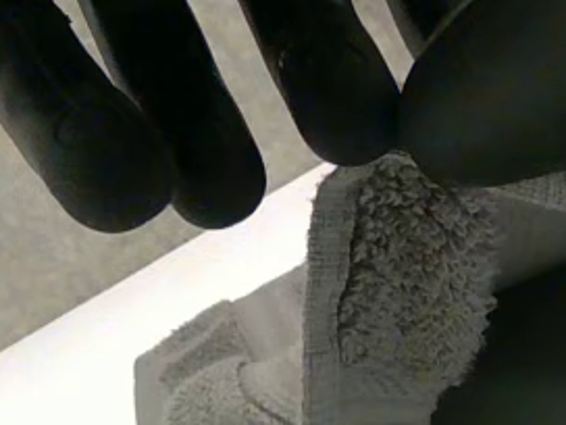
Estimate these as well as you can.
Seen from the camera, the point at [100, 417] lies at a depth of 49.0 cm.
The point at [65, 296] has a depth from the camera of 74.9 cm.
In this image, the depth of the point at [177, 232] is roughly 75.7 cm.
